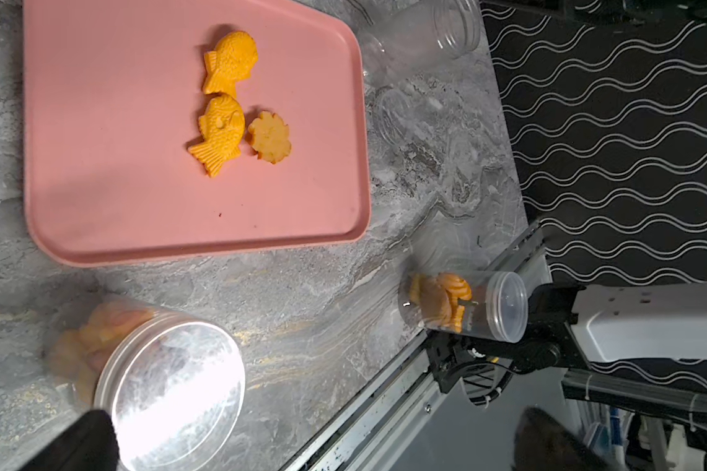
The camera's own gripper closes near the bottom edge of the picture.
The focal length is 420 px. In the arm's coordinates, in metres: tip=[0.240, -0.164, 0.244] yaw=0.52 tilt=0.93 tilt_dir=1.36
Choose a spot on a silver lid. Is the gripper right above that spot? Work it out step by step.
Silver lid: at (173, 377)
Where the gripper would land: (152, 367)
Error right in the image ≈ 0.010 m
Error up in the image ≈ -0.005 m
Image right, in the arm's axes = (cos(yaw), sin(yaw)) = (cos(0.52), sin(0.52)) = (0.868, 0.497)
Image up, in the arm's axes = (-sin(yaw), cos(yaw)) = (-0.497, 0.868)
Move = error right * image right + error up * image up = 0.010 * (0.868, 0.497) + (-0.005) * (-0.497, 0.868) = (0.011, 0.001) m
Target = tip + move = (0.240, -0.164) + (0.011, 0.001) = (0.251, -0.163) m
Length of the move = sqrt(0.011^2 + 0.001^2) = 0.011 m
Lined up (within 0.02 m)? 0.011 < 0.02, so yes
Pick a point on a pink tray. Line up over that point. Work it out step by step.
Pink tray: at (127, 8)
Where the gripper would land: (152, 367)
Error right in the image ≈ 0.011 m (as if seen from straight overhead; perspective puts the point's pixel left of the landing spot)
Error up in the image ≈ 0.214 m
Image right, in the arm's axes = (cos(yaw), sin(yaw)) = (cos(0.52), sin(0.52)) = (0.868, 0.497)
Image up, in the arm's axes = (-sin(yaw), cos(yaw)) = (-0.497, 0.868)
Move = error right * image right + error up * image up = 0.011 * (0.868, 0.497) + 0.214 * (-0.497, 0.868) = (-0.097, 0.191) m
Target = tip + move = (0.240, -0.164) + (-0.097, 0.191) = (0.143, 0.027) m
Length of the move = sqrt((-0.097)^2 + 0.191^2) = 0.214 m
Lined up before the move (within 0.02 m)? 0.214 >= 0.02, so no
